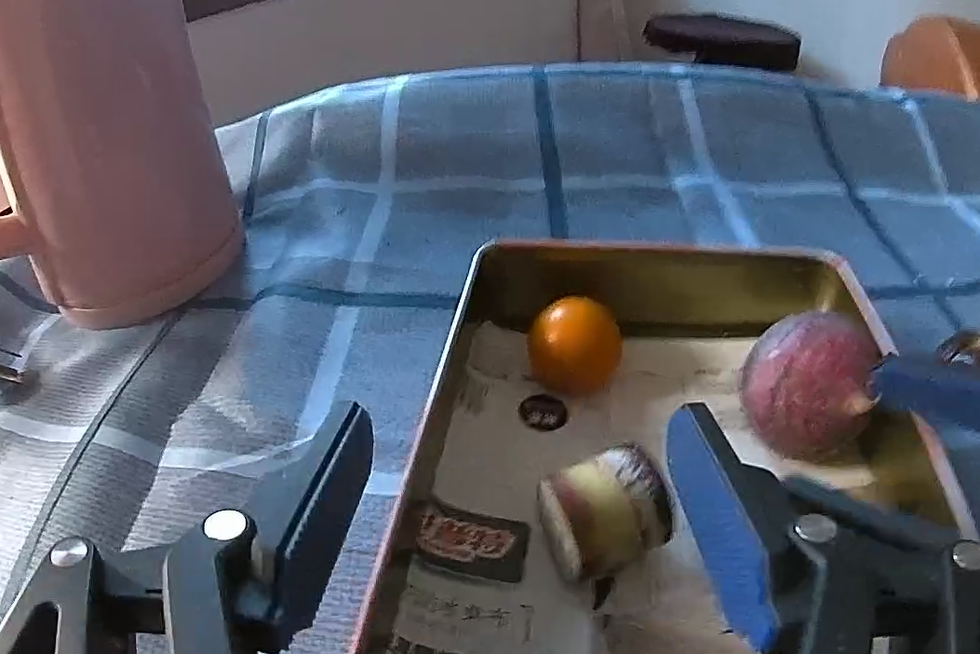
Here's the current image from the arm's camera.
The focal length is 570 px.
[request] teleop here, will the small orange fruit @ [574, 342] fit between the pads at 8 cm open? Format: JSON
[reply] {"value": true}
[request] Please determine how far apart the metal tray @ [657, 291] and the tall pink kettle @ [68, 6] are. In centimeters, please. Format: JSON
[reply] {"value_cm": 30.5}
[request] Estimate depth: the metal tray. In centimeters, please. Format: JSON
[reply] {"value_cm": 23.1}
